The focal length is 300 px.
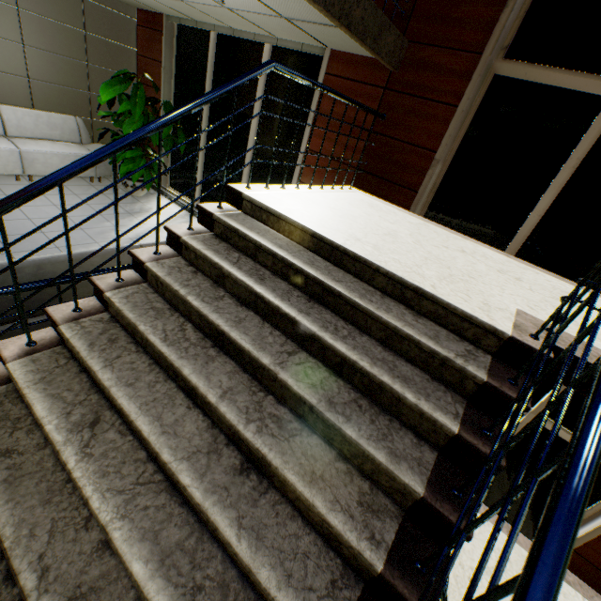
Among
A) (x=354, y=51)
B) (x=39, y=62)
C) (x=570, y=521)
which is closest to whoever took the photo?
(x=570, y=521)

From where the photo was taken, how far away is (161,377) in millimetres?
1884

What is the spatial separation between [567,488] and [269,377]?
135 centimetres

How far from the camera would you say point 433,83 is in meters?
3.59

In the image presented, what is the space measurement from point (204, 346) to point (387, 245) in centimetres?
165

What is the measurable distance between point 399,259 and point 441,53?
292cm

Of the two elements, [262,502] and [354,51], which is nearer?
[262,502]

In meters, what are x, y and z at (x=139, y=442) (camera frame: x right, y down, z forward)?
(-0.91, 0.80, 1.69)

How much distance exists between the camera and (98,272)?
7.90ft

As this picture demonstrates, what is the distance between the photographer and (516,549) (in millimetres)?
4246

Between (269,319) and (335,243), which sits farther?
(335,243)

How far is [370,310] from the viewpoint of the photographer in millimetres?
1885

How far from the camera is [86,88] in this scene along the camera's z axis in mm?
6262

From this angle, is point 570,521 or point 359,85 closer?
point 570,521

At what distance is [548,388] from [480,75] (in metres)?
3.87

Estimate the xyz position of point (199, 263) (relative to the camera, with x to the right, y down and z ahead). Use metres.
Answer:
(-0.80, -0.29, 2.37)

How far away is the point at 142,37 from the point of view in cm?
637

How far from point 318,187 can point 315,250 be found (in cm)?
177

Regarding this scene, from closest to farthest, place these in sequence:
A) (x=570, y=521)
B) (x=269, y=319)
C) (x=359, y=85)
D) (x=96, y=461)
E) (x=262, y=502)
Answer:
(x=570, y=521)
(x=262, y=502)
(x=96, y=461)
(x=269, y=319)
(x=359, y=85)

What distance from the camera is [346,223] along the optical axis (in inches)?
107

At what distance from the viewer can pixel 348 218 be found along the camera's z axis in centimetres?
292

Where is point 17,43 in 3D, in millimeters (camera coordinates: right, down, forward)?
(-4946, -4487, 5250)

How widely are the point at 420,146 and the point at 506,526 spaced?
18.4 feet
